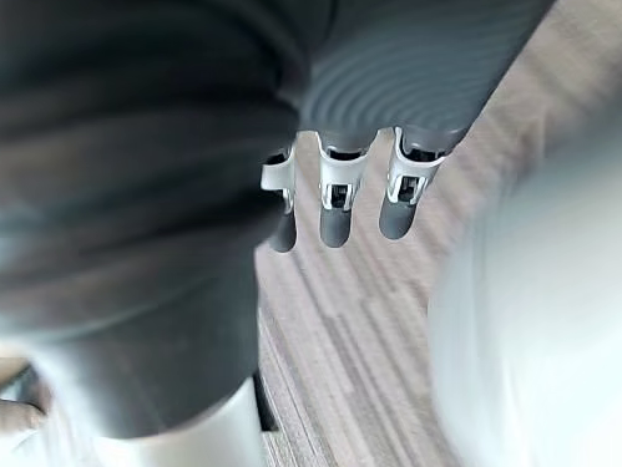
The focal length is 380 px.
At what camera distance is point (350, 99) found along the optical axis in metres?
0.089

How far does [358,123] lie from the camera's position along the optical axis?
99mm

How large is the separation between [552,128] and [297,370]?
549 mm

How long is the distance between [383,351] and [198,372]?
585mm

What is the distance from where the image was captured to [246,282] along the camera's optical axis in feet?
0.217

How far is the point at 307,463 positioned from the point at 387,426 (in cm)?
18.2

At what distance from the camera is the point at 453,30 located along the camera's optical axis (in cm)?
7.6

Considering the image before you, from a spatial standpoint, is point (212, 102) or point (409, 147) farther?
point (409, 147)

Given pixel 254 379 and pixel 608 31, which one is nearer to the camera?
pixel 254 379

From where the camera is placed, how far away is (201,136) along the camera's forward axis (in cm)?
5.2

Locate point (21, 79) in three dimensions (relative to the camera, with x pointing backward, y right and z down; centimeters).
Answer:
(-4.1, -3.0, -1.6)

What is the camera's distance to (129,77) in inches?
1.79

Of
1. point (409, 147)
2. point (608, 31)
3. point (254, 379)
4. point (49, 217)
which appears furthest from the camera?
point (608, 31)

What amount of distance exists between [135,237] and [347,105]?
59 mm

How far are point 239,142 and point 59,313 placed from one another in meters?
0.034

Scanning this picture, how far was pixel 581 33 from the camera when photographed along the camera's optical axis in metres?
0.514

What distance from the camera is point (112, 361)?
5.3cm

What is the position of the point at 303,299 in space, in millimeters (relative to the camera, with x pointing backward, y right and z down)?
(-701, -13, 126)

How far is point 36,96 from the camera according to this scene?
0.042 meters

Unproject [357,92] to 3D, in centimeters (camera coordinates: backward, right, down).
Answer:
(-8.7, 1.0, -3.1)

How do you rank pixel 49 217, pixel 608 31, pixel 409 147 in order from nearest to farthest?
pixel 49 217 < pixel 409 147 < pixel 608 31

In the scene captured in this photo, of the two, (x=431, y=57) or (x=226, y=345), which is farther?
(x=431, y=57)

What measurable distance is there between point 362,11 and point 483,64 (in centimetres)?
3.6
